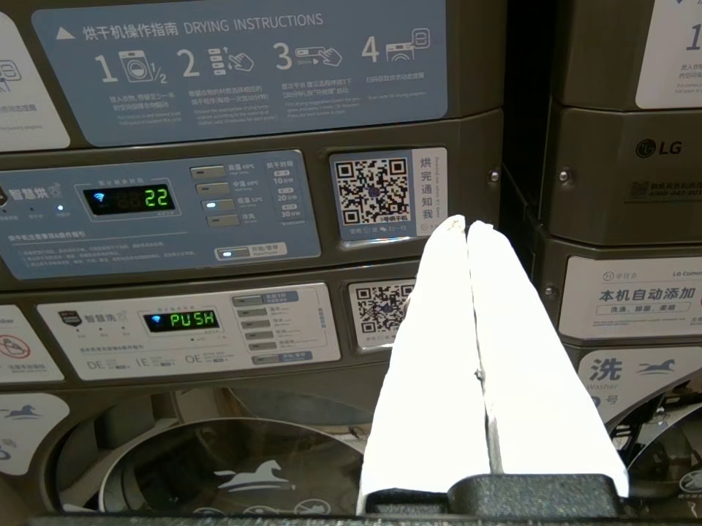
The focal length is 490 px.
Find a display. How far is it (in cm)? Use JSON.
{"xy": [124, 199], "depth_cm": 40.8}
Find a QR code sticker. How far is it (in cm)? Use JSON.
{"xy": [374, 192], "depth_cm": 42.6}
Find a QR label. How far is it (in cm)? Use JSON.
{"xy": [378, 298], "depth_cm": 49.3}
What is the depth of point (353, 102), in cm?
37.8
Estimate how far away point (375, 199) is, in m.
0.430
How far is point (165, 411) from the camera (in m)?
0.586
